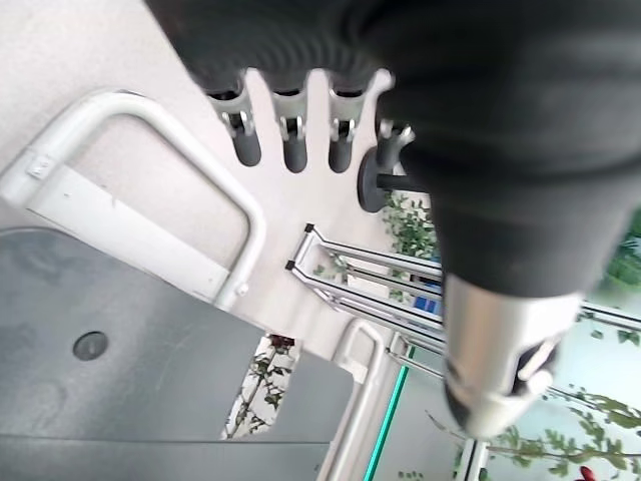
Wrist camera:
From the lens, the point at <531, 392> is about 0.074 metres away.
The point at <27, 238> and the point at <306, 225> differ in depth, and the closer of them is the point at <27, 238>.
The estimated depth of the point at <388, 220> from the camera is 1.812 metres.
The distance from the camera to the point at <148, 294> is 0.281 metres.
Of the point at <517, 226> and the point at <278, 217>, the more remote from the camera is the point at <278, 217>.
